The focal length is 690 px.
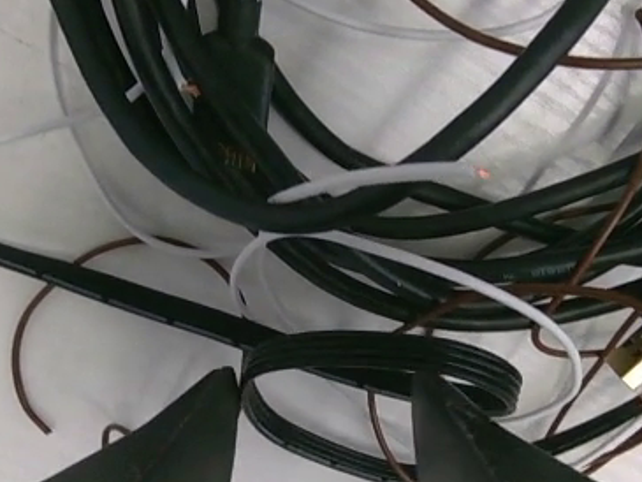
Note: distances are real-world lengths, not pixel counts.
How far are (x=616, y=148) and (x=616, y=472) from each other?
3.84 inches

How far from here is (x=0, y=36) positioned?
15.1 cm

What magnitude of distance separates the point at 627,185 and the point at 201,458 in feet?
0.34

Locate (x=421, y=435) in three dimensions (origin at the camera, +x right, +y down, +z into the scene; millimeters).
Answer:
(20, 39, 136)

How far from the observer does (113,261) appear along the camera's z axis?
0.17 m

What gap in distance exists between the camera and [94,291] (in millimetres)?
167

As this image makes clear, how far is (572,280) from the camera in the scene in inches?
5.73

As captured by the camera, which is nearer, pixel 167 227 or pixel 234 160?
pixel 234 160

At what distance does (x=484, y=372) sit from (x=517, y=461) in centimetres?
4.5

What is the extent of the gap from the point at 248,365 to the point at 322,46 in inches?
2.81

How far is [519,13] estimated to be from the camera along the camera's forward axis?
0.487 feet

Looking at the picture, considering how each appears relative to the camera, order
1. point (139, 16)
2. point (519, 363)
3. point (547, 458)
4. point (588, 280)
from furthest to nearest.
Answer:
point (519, 363), point (588, 280), point (139, 16), point (547, 458)

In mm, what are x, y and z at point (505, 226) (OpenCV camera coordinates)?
(43, -3, 160)

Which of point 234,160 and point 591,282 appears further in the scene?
point 591,282

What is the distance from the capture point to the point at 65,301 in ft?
0.57

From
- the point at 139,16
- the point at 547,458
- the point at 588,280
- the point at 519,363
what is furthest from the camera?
the point at 519,363

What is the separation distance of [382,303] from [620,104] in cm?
6.9

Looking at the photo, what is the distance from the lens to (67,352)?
17.9cm

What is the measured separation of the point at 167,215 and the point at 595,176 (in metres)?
0.10

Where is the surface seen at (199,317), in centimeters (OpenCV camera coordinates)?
(-2.9, 1.9, 16.7)

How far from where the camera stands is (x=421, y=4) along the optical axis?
0.13m

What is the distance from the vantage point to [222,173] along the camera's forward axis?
0.456ft

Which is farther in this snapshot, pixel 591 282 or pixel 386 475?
pixel 386 475
